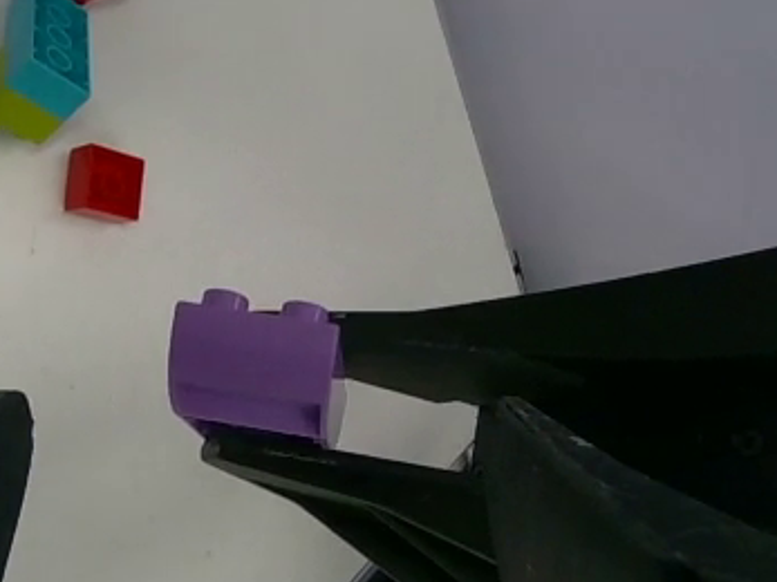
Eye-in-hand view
1. Suppose the lens is sharp at the distance of the small red plastic brick at (104, 177). Is the purple brick at (242, 368) blurry from being behind the focus or in front of the focus?
in front of the focus
2. If the image were rotated 180 degrees, which side of the purple brick at (242, 368) would the small red plastic brick at (104, 177) be on, left or right?
right
3. Were the purple brick at (242, 368) exchanged with an item placed at the very middle of the picture, in which direction, right or left, would the item be carried?
left
4. If they were exactly equal in size, which would fill less of the frame: the small red plastic brick at (104, 177) or the purple brick at (242, 368)?
the small red plastic brick
